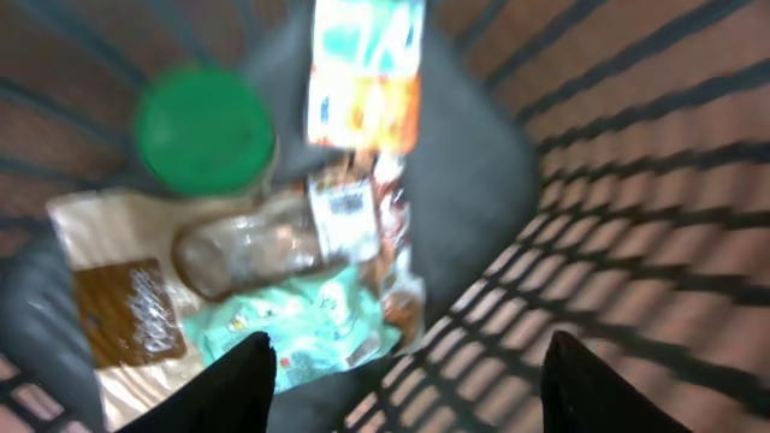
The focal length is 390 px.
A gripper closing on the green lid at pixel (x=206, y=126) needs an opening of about 2.6 inches.
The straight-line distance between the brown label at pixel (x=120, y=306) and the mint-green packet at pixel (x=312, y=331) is 4.9 inches.
